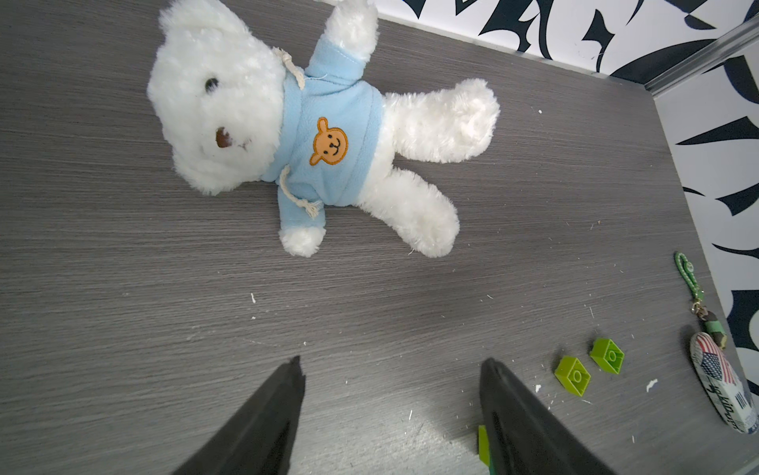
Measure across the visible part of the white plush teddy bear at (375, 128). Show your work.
Real span ≈ 28.6 cm
Edges: (163, 128), (493, 128)
Span in the image = 493 - 163 = 330 px
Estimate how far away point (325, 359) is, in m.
0.275
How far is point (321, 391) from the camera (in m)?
0.267
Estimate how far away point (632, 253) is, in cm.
48.2
